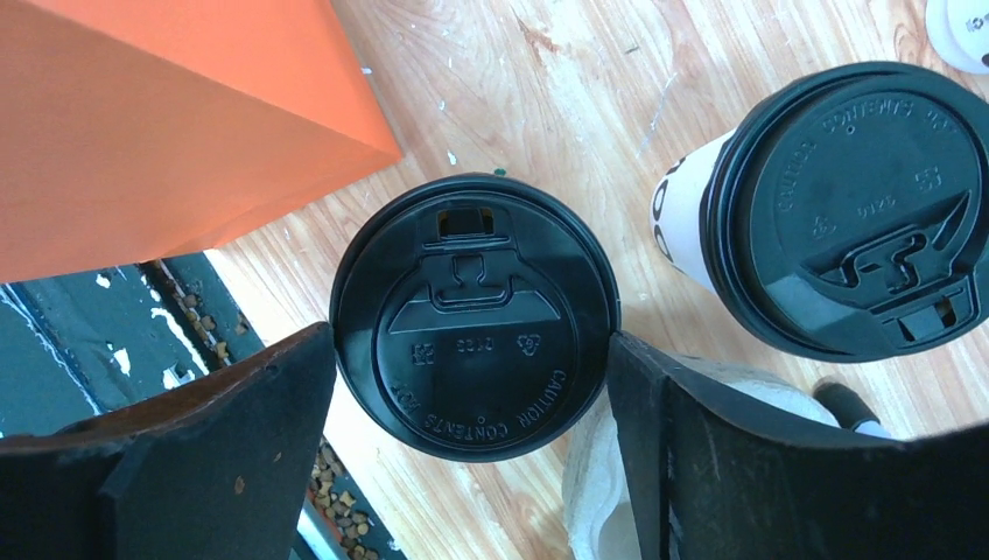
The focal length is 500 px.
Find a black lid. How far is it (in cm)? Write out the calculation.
Location: (475, 302)
Opposite edges: (436, 455), (509, 179)
Span in pixels = √((509 − 436)² + (455 − 179)²) = 285 px
Actual span ≈ 8.3 cm
Distance from the camera = focal length × actual span ÷ span in pixels = 500 × 8.3 ÷ 285 = 14.6 cm
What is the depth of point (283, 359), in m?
0.11
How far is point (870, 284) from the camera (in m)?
0.14
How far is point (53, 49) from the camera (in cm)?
6.4
